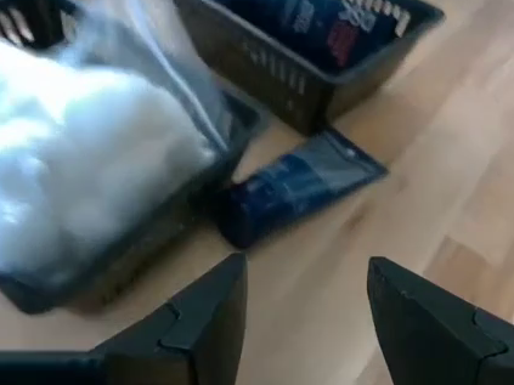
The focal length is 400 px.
**For my lab report, what is the width of the dark blue tube seen at (294, 190)?**
3.1 cm

